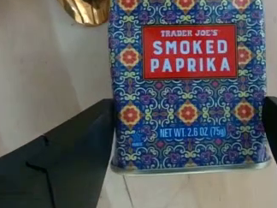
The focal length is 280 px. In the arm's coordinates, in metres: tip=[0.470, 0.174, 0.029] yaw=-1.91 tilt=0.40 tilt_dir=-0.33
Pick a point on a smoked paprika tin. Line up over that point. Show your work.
Smoked paprika tin: pixel (187, 76)
Spot straight below the gripper: (196, 113)
Error right in the image ≈ -0.004 m
Error up in the image ≈ 0.014 m
Image right, in the arm's axes = (cos(yaw), sin(yaw)) = (cos(-1.91), sin(-1.91)) = (-0.333, -0.943)
Image up, in the arm's axes = (-sin(yaw), cos(yaw)) = (0.943, -0.333)
Move = error right × image right + error up × image up = -0.004 × (-0.333, -0.943) + 0.014 × (0.943, -0.333) = (0.015, -0.001) m
New position = tip + move = (0.470, 0.174) + (0.015, -0.001) = (0.485, 0.173) m
Length of the move = √(0.015² + (-0.001)²) = 0.015 m
Already lined up (within 0.02 m)? 0.015 < 0.02, so yes
